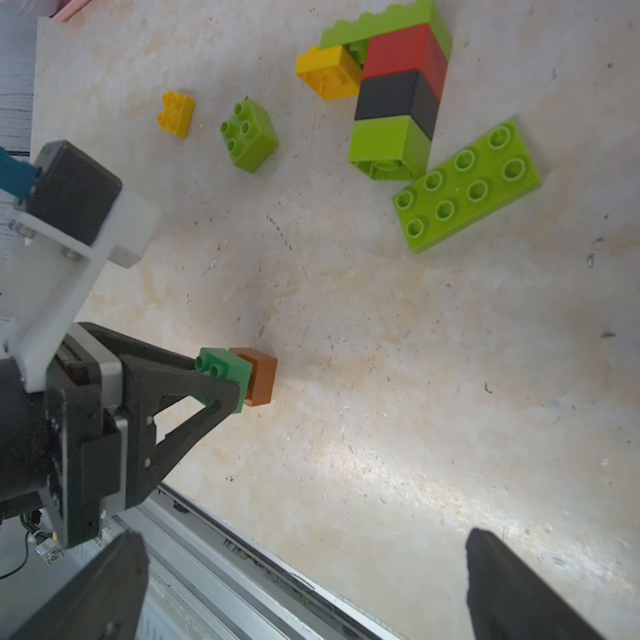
[request] Vector, fingertips to the part-built column, camera axes x forward, y left, z up, centimeters.
[reply] (8.4, -4.5, 15.7)
